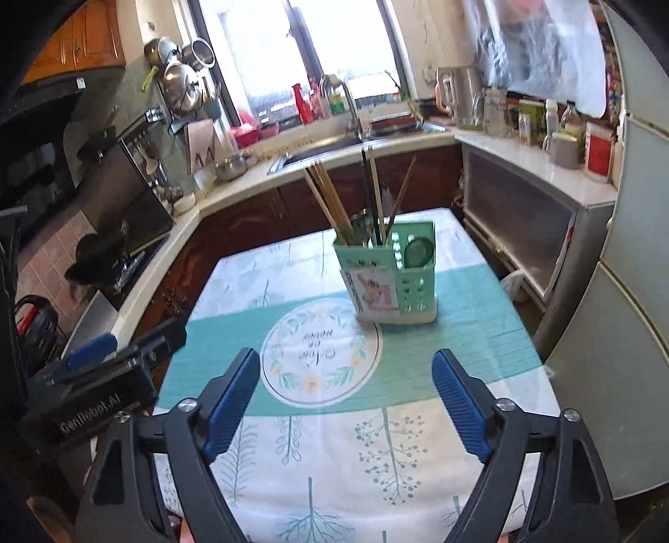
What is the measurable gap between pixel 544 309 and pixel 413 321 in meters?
0.539

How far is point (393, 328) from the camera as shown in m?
0.387

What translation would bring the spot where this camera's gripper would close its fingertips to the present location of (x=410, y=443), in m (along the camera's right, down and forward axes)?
(0.078, 0.148, 0.128)

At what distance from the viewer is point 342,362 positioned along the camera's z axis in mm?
364

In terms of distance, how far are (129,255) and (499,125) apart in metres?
1.588

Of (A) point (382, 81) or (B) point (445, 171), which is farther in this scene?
(A) point (382, 81)

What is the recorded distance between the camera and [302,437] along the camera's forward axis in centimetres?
29.1

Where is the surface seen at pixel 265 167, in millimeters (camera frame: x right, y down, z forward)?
(-368, -564, 1098)

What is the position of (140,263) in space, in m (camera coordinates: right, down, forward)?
(-0.700, -0.080, 0.690)

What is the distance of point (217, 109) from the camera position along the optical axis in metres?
1.028

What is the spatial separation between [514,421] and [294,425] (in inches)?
12.00

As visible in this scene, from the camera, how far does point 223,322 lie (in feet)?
1.638

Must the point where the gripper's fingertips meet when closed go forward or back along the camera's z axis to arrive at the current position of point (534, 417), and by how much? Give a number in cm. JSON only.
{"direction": "back", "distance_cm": 6.2}

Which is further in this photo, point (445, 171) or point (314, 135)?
point (314, 135)

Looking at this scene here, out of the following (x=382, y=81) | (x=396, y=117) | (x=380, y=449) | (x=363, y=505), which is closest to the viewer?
(x=363, y=505)

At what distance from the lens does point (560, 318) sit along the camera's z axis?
560 mm

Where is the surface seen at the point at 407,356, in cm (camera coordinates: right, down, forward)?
(9.0, 9.7, 34.6)

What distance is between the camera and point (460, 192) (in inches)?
37.13

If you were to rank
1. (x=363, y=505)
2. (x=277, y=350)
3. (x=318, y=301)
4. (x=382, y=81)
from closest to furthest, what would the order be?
(x=363, y=505), (x=277, y=350), (x=318, y=301), (x=382, y=81)

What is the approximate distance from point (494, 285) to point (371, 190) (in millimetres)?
265

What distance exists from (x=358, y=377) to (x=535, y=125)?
95.6 centimetres

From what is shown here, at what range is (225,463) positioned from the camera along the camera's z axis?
0.907ft

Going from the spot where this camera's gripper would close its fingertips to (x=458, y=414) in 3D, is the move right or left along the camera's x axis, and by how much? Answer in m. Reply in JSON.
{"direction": "right", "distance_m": 0.046}

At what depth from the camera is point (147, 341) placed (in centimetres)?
10.9

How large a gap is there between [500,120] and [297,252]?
0.901 m

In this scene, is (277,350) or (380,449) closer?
(380,449)

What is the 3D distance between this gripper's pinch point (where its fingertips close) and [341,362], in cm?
24.8
